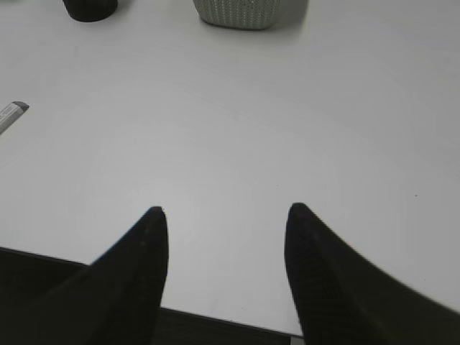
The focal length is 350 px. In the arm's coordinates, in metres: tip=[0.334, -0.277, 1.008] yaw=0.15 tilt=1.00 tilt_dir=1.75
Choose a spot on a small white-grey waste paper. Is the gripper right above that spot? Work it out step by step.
Small white-grey waste paper: at (15, 109)
Where the gripper would land: (237, 326)
Gap right in the picture ≈ -0.261 m
Gap up in the picture ≈ 0.245 m
Picture right, in the arm's axes = (cos(yaw), sin(yaw)) = (cos(0.15), sin(0.15)) = (0.989, 0.149)
Picture up, in the arm's axes = (-sin(yaw), cos(yaw)) = (-0.149, 0.989)
Move = gap right × picture right + gap up × picture up = -0.261 × (0.989, 0.149) + 0.245 × (-0.149, 0.989) = (-0.295, 0.203) m
New position = tip + move = (0.334, -0.277) + (-0.295, 0.203) = (0.039, -0.074) m
Distance to move = √((-0.295)² + 0.203²) = 0.358 m
Lined up (within 0.02 m)? 0.358 ≥ 0.02, so no
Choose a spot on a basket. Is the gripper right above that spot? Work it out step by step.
Basket: at (246, 14)
Where the gripper would land: (237, 326)
Gap right in the picture ≈ 0.026 m
Gap up in the picture ≈ 0.385 m
Picture right, in the arm's axes = (cos(yaw), sin(yaw)) = (cos(0.15), sin(0.15)) = (0.989, 0.149)
Picture up, in the arm's axes = (-sin(yaw), cos(yaw)) = (-0.149, 0.989)
Move = gap right × picture right + gap up × picture up = 0.026 × (0.989, 0.149) + 0.385 × (-0.149, 0.989) = (-0.032, 0.385) m
New position = tip + move = (0.334, -0.277) + (-0.032, 0.385) = (0.302, 0.108) m
Distance to move = √((-0.032)² + 0.385²) = 0.386 m
Lined up (within 0.02 m)? 0.386 ≥ 0.02, so no
